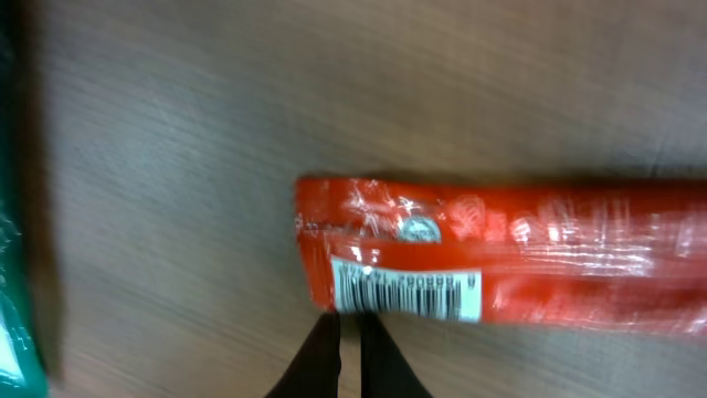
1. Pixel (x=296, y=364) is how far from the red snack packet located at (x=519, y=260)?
4.8 centimeters.
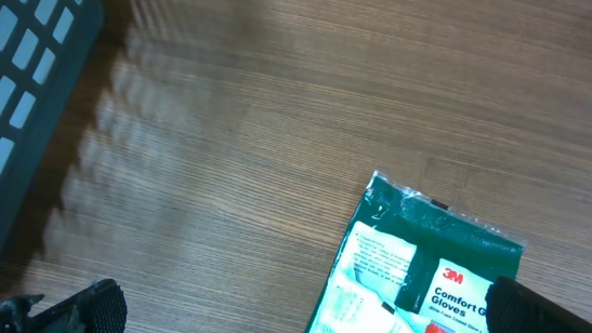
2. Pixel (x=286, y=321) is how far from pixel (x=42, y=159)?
24.4 centimeters.
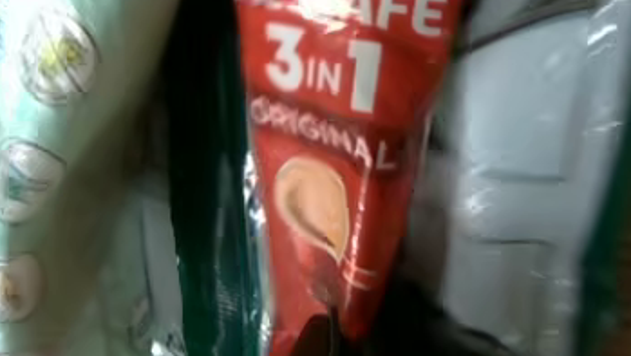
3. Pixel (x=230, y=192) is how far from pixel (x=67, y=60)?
3.9 centimeters.
